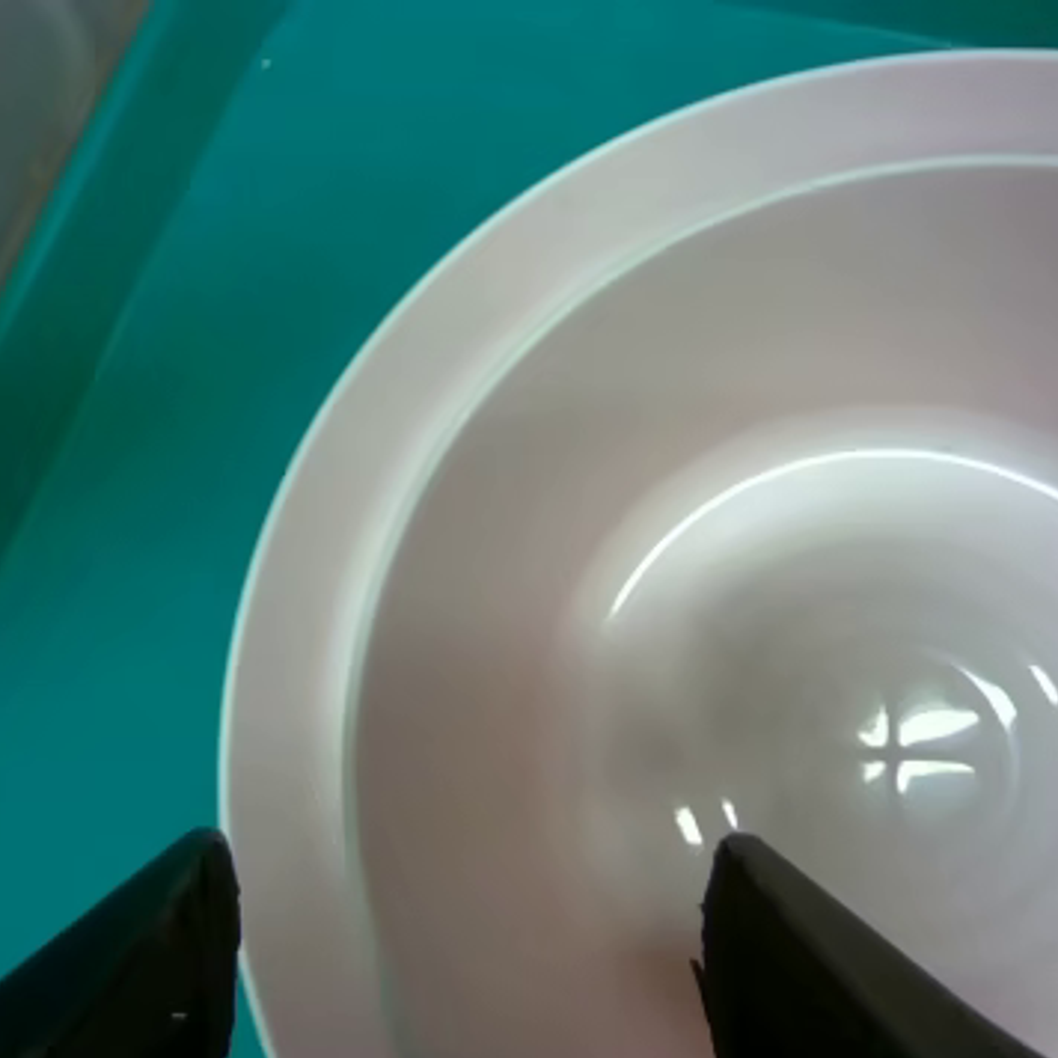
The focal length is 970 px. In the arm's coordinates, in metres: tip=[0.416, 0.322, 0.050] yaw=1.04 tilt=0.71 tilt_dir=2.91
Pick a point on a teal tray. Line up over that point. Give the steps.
Teal tray: pixel (319, 132)
Going straight down, the gripper lands at: (549, 847)
Error right in the image ~ -0.046 m
Error up in the image ~ 0.134 m
Image right, in the arm's axes = (cos(yaw), sin(yaw)) = (cos(1.04), sin(1.04)) = (0.506, 0.862)
Image up, in the arm's axes = (-sin(yaw), cos(yaw)) = (-0.862, 0.506)
Move = error right * image right + error up * image up = -0.046 * (0.506, 0.862) + 0.134 * (-0.862, 0.506) = (-0.139, 0.028) m
New position = tip + move = (0.416, 0.322) + (-0.139, 0.028) = (0.277, 0.350) m
Length of the move = sqrt((-0.139)**2 + 0.028**2) = 0.142 m
Lined up to begin with (within 0.02 m)? 0.142 >= 0.02, so no
